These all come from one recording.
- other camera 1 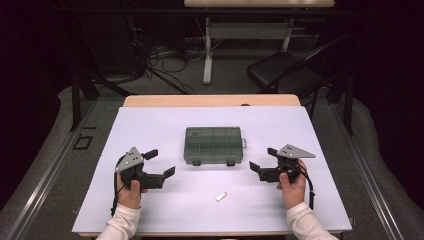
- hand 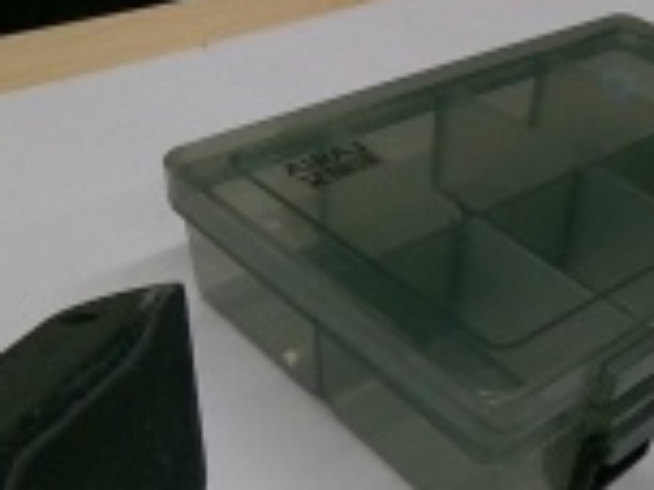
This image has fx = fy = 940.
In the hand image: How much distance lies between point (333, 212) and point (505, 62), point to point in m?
0.115 m
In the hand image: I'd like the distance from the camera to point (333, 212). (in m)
0.253 m
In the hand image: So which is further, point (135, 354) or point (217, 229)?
point (217, 229)
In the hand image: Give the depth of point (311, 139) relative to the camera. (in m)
0.295 m
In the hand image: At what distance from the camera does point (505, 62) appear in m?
0.332 m
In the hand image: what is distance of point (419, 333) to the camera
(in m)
0.207 m
